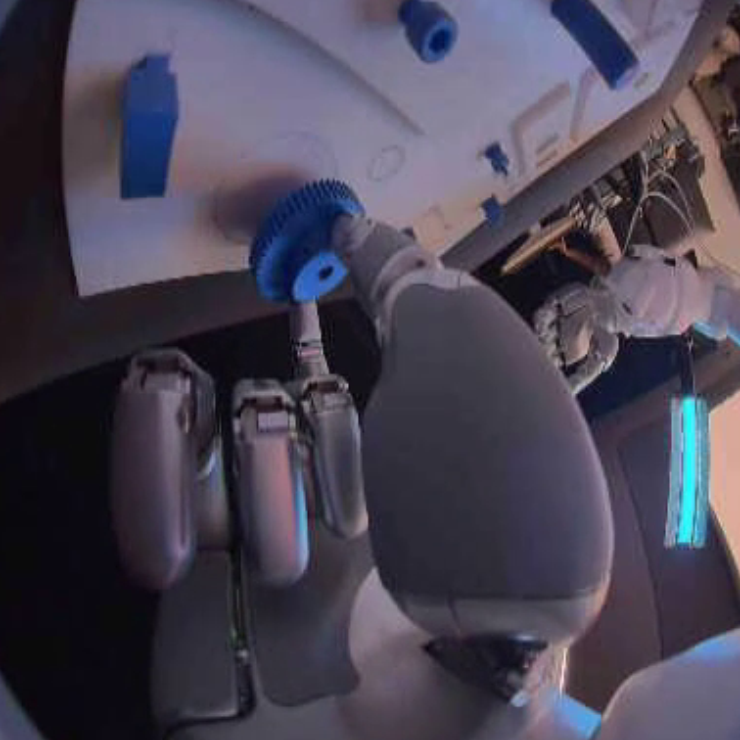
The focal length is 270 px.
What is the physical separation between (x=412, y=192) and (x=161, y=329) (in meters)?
0.198

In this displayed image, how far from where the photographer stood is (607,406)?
6.984 ft

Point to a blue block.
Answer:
(149,124)

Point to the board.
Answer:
[265,2]

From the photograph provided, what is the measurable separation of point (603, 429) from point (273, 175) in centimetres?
318.1

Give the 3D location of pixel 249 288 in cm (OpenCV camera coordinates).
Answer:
(-9.5, -5.1, 19.1)

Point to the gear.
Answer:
(304, 243)

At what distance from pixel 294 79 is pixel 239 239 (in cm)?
7.5

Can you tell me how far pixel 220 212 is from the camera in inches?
3.88

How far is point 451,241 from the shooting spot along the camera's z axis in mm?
337

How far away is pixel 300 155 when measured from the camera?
0.319ft

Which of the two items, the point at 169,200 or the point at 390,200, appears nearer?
the point at 169,200

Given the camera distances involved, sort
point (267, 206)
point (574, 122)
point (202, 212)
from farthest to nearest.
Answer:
1. point (574, 122)
2. point (267, 206)
3. point (202, 212)

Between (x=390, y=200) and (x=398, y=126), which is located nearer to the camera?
(x=398, y=126)

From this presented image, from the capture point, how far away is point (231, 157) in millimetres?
79

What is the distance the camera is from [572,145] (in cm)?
20.2

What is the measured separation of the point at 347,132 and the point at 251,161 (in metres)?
0.043

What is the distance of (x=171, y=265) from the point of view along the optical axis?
10.6cm

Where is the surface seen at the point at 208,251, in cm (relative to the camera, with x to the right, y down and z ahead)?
(-8.3, -4.8, 11.6)

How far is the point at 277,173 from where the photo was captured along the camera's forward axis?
0.099m
